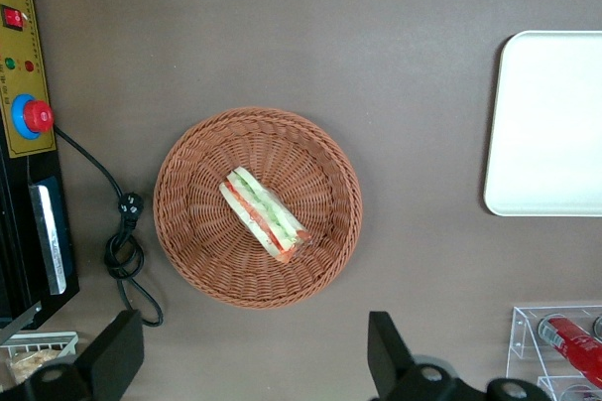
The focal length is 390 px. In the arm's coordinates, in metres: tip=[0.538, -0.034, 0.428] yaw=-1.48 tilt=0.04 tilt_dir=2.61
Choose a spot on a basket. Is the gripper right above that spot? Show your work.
Basket: at (290, 155)
Where the gripper would land: (283, 174)
Offset right in the image ≈ 0.011 m
Offset up in the image ≈ 0.028 m
Image right, in the arm's axes = (cos(yaw), sin(yaw)) = (cos(-1.48), sin(-1.48)) = (0.091, -0.996)
Image up, in the arm's axes = (-sin(yaw), cos(yaw)) = (0.996, 0.091)
Move = offset right · image right + offset up · image up = 0.011 · (0.091, -0.996) + 0.028 · (0.996, 0.091) = (0.029, -0.008) m
Goal = tip + move = (0.538, -0.034) + (0.029, -0.008) = (0.567, -0.042) m
Distance to move = √(0.029² + (-0.008)²) = 0.030 m
Lined up (within 0.02 m)? 0.030 ≥ 0.02, so no
